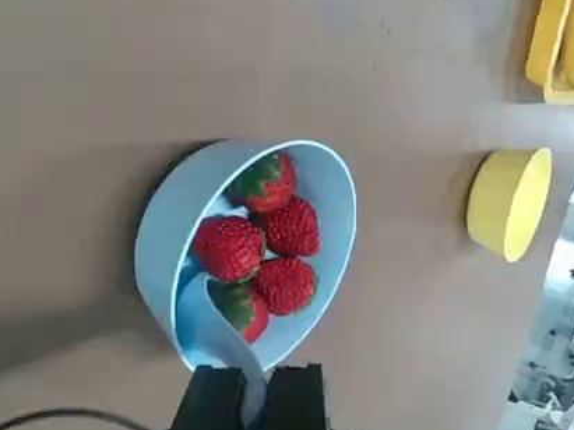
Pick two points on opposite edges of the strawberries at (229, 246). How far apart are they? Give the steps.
True size: about 3.0 cm
Edge pixels: (229, 217), (229, 282)
Apparent size = 282 - 217 = 65 px
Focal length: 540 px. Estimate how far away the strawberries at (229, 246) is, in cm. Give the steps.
Distance from the camera = focal length * true size / apparent size = 540 * 3.0 / 65 = 24.9 cm
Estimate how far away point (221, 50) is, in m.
0.249
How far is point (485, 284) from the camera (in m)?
0.668
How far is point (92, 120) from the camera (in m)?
0.212
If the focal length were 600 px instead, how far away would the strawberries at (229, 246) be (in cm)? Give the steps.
Distance from the camera = focal length * true size / apparent size = 600 * 3.0 / 65 = 27.7 cm
